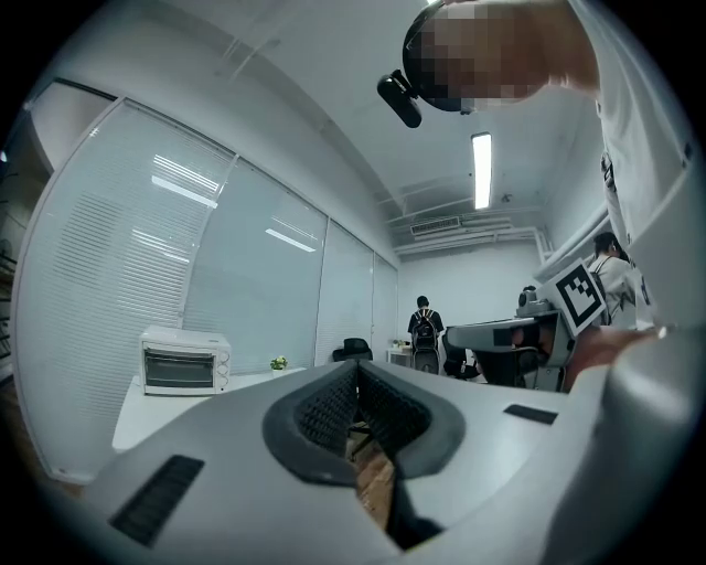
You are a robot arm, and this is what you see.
* **the spot at pixel (325, 355) depth estimate (cm):** 143
* **depth reading for the spot at pixel (423, 262) (cm):** 313
* **closer one (the spot at pixel (469, 365), the spot at pixel (471, 307)):** spot at pixel (469, 365)
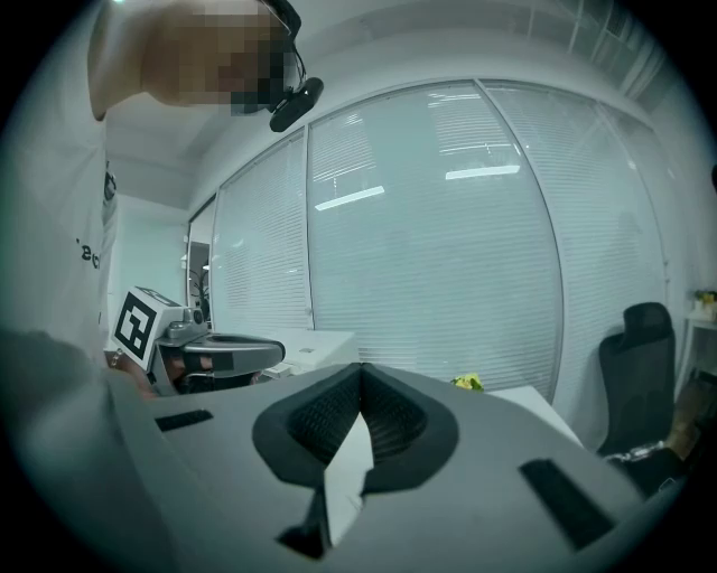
* **the spot at pixel (278, 309) depth estimate (cm):** 81
* **depth reading for the spot at pixel (413, 317) (cm):** 58
* **closer one (the spot at pixel (255, 180), the spot at pixel (373, 182)):** spot at pixel (373, 182)
